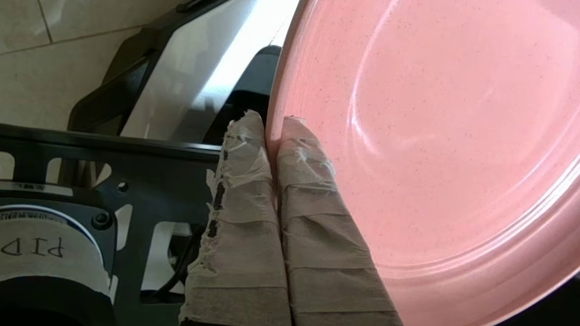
Question: Let me know the depth of the point at [9, 133]. Reply in plain English.
Answer: I'd estimate 200 millimeters.

Question: The point at [60, 149] and the point at [371, 72]: which is further from the camera? Reply in plain English.
Answer: It's the point at [60, 149].

Question: the depth at the point at [454, 160]? Reply in plain English.
Answer: About 188 millimeters from the camera.

Question: Depth check: which is nearer the camera, the point at [564, 201] or the point at [345, 20]? Reply in plain English.
Answer: Should be the point at [345, 20].

Question: distance the point at [60, 149] and the point at [564, 201]
Reply in plain English.
Answer: It's about 236 millimeters.

Question: please estimate depth for the point at [527, 130]
Reply in plain English.
Answer: It's 196 millimeters away.

